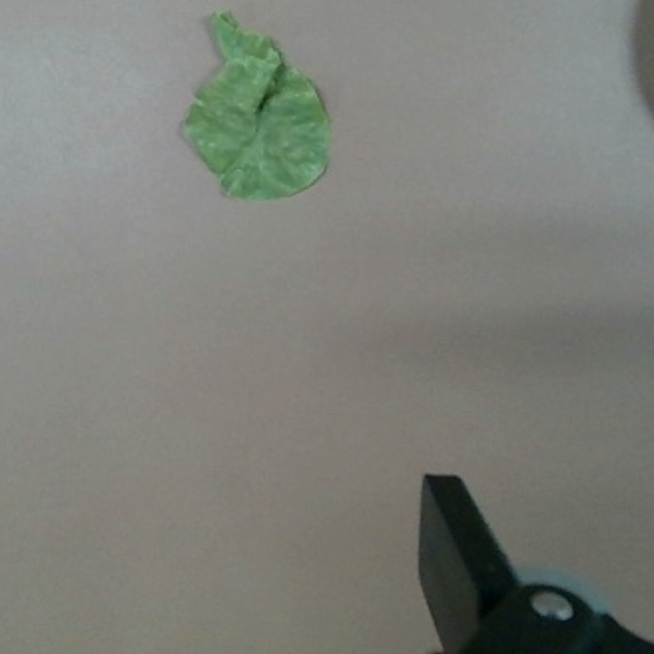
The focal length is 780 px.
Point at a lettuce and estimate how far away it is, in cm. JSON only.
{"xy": [258, 120], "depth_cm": 60.9}
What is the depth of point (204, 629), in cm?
64.9
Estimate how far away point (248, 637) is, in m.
0.648
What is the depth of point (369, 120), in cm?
60.7
